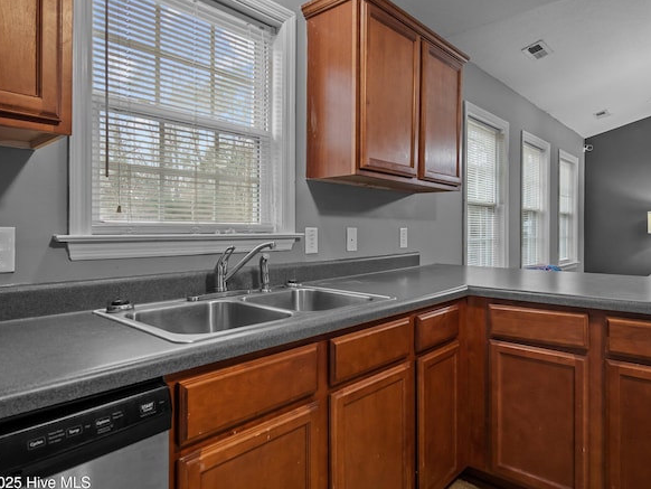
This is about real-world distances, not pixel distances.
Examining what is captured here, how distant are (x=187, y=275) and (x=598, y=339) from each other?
5.12ft

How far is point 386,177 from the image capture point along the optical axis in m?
2.12

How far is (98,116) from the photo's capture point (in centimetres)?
154

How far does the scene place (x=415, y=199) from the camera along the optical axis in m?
2.95

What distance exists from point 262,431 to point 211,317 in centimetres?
58

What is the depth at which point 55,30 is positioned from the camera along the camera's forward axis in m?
1.01

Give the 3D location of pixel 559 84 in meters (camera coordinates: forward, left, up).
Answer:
(4.33, -2.32, 1.58)

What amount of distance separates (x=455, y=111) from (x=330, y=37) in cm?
94

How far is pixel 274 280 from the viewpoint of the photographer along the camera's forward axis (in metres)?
1.97

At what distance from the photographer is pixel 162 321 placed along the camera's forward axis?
1481 millimetres

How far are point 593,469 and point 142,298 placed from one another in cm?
179

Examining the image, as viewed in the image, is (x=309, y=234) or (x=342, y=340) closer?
(x=342, y=340)

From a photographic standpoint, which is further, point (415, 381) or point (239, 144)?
point (239, 144)

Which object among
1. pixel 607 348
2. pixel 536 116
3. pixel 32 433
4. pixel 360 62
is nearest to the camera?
pixel 32 433

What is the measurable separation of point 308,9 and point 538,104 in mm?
3590

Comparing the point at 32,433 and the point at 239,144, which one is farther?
the point at 239,144

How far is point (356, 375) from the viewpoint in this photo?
1.41 metres

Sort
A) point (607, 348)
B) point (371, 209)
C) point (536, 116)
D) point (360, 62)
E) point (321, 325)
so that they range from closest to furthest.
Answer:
point (321, 325)
point (607, 348)
point (360, 62)
point (371, 209)
point (536, 116)

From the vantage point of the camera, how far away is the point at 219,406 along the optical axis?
104 centimetres

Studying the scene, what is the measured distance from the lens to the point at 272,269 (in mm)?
1962

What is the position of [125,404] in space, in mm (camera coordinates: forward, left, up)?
(859, 380, -305)

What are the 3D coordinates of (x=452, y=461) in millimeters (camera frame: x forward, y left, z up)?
(1909, -545, -929)

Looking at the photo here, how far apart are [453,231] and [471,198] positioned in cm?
50
